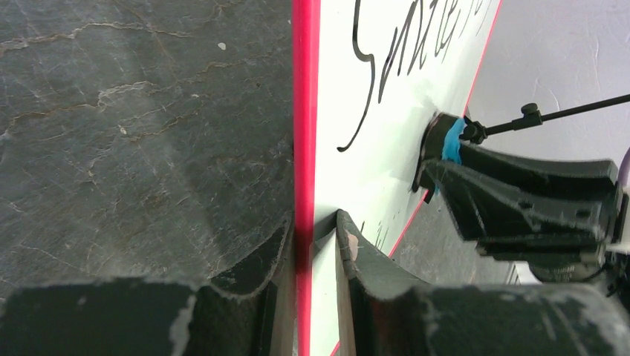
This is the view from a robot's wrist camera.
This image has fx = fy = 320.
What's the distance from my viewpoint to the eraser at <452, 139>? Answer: Roughly 254 millimetres.
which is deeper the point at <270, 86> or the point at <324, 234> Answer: The point at <270, 86> sits farther back.
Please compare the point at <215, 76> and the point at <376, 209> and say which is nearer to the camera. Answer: the point at <376, 209>
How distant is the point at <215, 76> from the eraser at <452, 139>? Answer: It comes to 195 millimetres.
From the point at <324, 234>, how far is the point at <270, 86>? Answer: Best guess: 203 millimetres.
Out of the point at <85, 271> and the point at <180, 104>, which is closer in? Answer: It's the point at <85, 271>.
